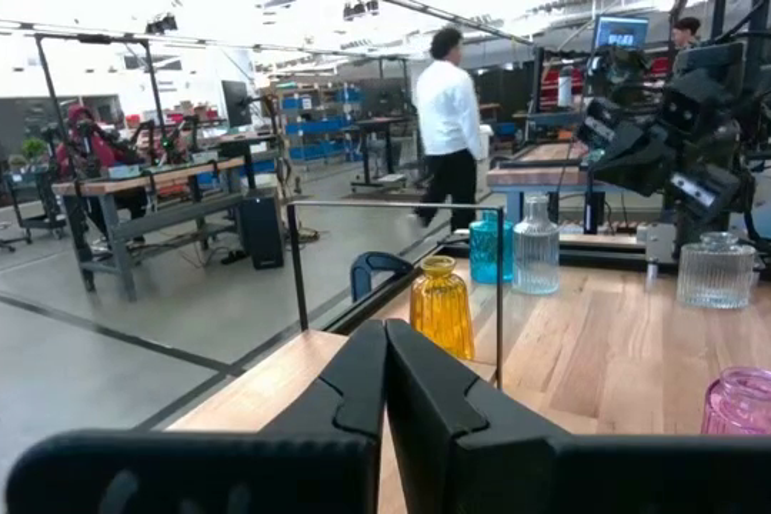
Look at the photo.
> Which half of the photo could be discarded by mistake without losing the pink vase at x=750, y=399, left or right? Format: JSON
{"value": "left"}
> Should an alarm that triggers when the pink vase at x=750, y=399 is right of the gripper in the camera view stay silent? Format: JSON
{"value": "no"}
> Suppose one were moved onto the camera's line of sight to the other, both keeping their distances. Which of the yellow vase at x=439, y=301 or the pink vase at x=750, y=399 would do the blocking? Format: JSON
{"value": "the pink vase"}
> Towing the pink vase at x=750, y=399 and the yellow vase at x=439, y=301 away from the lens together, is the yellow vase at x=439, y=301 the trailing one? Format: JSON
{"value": "no"}
